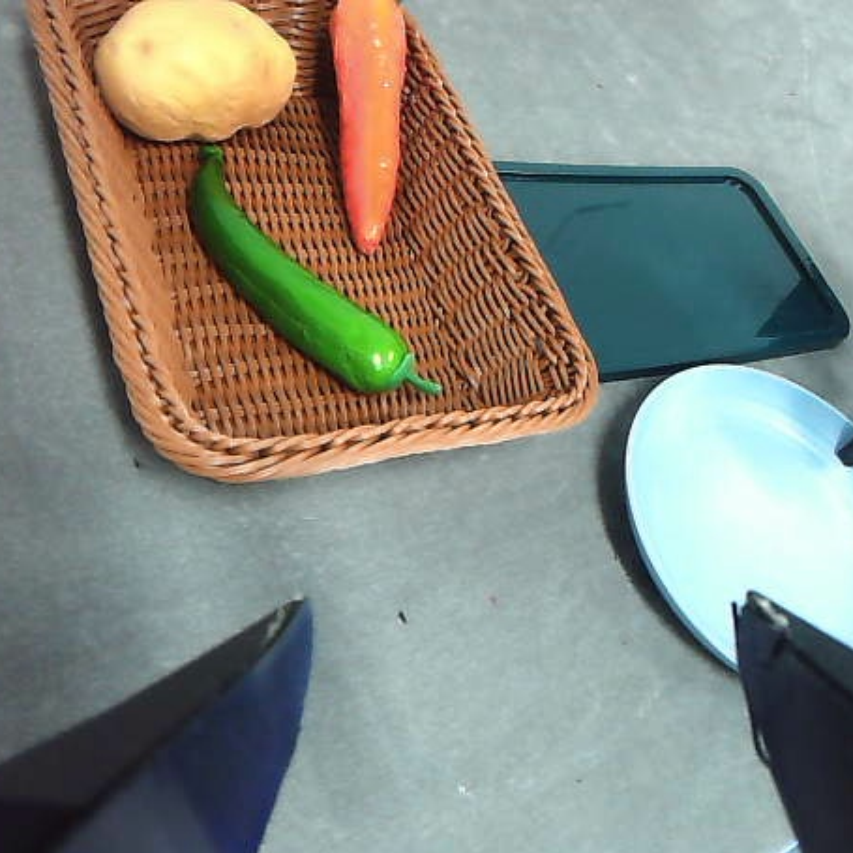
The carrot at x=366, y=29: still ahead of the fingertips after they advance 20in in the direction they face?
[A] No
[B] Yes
A

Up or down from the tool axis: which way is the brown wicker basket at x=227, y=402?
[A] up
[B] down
B

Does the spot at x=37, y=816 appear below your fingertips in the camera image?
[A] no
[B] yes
B

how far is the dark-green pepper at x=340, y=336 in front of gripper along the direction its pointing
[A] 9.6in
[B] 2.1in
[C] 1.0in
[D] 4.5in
A

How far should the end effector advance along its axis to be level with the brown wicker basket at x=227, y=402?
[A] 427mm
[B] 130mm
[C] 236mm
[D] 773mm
C

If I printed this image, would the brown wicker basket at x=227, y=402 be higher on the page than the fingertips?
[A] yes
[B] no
A

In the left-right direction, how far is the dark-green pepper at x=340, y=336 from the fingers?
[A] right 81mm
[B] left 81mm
B

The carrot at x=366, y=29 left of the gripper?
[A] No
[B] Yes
B

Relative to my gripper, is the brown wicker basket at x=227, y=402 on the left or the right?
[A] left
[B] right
A

